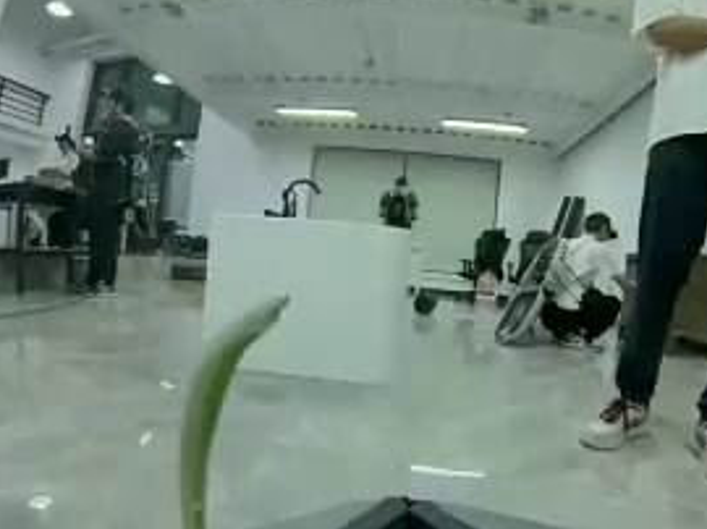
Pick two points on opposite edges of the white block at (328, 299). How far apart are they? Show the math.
Actual span ≈ 74.4 cm
Endpoints: (205, 292), (409, 305)
Span in the image = √((409 - 205)² + (305 - 292)²) = 204 px
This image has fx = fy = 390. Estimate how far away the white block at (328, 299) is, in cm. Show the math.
Distance = focal length · actual span / span in the image = 390 · 74.4 / 204 = 142.2 cm
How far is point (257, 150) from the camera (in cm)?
516.6
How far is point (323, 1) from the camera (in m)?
2.916
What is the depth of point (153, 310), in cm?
239.7
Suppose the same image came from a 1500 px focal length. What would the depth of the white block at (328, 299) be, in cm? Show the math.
Distance = focal length · actual span / span in the image = 1500 · 74.4 / 204 = 547.1 cm
